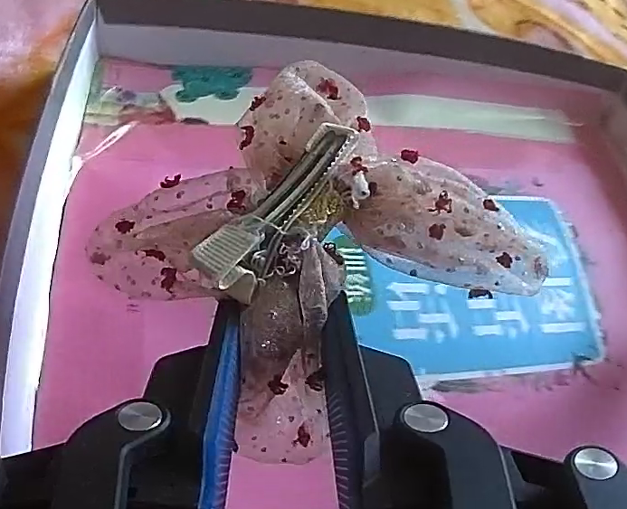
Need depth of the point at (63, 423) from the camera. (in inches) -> 6.0 inches.
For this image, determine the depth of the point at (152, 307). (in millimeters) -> Roughly 182 millimeters.
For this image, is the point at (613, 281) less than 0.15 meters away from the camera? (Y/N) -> N
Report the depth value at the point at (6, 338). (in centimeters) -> Close to 13.5 centimeters.
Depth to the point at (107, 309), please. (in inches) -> Maybe 7.0 inches.
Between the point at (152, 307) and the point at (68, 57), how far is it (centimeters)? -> Roughly 10.0 centimeters in a straight line.
